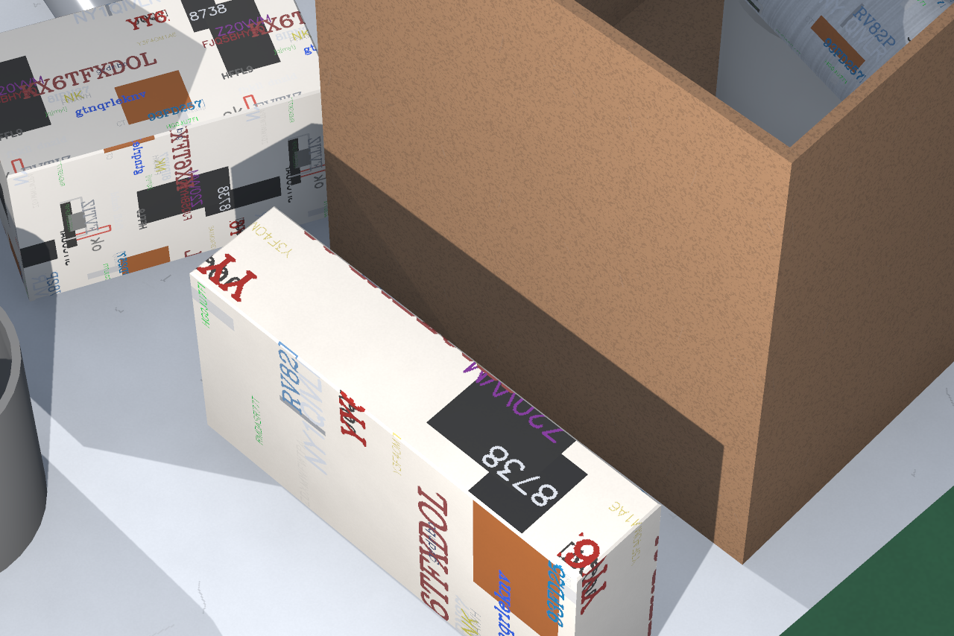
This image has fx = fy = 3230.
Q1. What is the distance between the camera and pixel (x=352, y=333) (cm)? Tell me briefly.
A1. It's roughly 106.6 cm from the lens.

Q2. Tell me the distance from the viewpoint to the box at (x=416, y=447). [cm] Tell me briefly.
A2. Somewhere near 103.9 cm.

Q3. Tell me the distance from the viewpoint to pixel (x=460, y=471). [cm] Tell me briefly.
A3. Estimated at 103.4 cm.

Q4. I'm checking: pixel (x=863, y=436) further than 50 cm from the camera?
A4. Yes

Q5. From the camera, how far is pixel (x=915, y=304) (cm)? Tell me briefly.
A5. Close to 110.1 cm.

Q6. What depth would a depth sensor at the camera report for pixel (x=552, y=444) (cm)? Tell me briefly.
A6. Around 103.9 cm.

